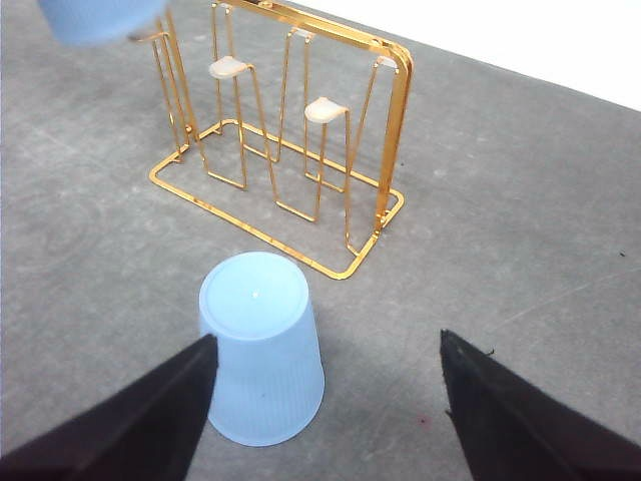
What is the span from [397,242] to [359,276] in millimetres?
55

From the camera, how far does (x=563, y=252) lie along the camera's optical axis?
0.42 metres

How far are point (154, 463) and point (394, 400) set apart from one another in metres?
0.25

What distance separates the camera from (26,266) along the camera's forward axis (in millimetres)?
370

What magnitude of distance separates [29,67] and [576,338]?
68.1cm

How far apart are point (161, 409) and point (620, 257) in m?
0.45

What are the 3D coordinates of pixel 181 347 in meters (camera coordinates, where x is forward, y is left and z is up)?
(0.331, 0.107, -0.079)

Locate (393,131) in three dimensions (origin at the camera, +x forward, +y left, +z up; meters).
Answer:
(0.332, -0.047, 0.079)

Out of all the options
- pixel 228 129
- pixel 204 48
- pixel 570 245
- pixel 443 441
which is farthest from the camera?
pixel 204 48

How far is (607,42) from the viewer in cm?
57.3

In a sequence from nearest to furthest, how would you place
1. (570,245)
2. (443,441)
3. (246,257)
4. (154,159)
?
(246,257), (443,441), (570,245), (154,159)

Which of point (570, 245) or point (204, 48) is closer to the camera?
point (570, 245)

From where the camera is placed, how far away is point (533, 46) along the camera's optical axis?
2.045ft

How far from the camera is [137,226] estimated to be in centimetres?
40.6

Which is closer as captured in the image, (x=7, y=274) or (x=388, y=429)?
(x=388, y=429)

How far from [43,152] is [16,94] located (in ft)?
0.42

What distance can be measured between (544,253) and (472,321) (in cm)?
11.2

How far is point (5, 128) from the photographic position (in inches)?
19.22

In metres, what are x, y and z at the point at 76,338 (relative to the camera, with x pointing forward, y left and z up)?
(0.329, 0.183, -0.072)

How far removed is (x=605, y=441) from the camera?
0.243 feet

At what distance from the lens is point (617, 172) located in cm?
50.4

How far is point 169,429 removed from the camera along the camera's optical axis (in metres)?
0.09
